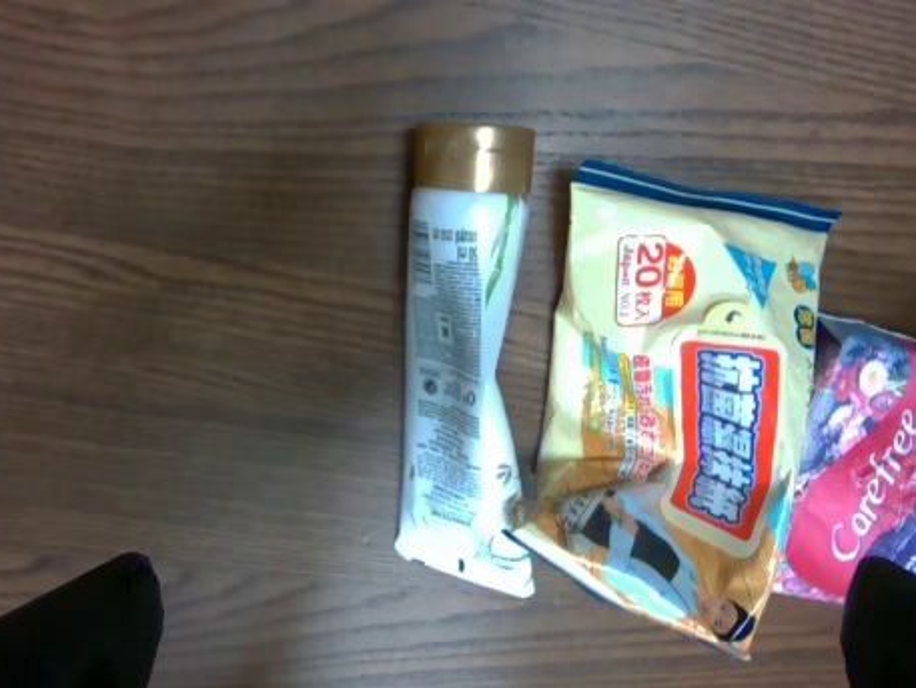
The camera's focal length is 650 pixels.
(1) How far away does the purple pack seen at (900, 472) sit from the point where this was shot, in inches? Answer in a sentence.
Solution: The depth of the purple pack seen at (900, 472) is 11.4 in.
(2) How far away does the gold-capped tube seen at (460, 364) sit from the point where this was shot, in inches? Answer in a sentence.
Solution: The depth of the gold-capped tube seen at (460, 364) is 10.5 in.
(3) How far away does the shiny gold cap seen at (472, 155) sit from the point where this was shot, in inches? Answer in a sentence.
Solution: The depth of the shiny gold cap seen at (472, 155) is 9.7 in.
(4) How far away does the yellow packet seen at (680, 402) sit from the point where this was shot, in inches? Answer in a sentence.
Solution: The depth of the yellow packet seen at (680, 402) is 11.3 in.
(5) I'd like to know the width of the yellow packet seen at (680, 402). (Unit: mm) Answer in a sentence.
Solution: The estimated width of the yellow packet seen at (680, 402) is 113 mm.
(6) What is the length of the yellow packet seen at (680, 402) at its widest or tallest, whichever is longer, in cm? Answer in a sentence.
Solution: A ruler laid along the yellow packet seen at (680, 402) would read about 18.5 cm.
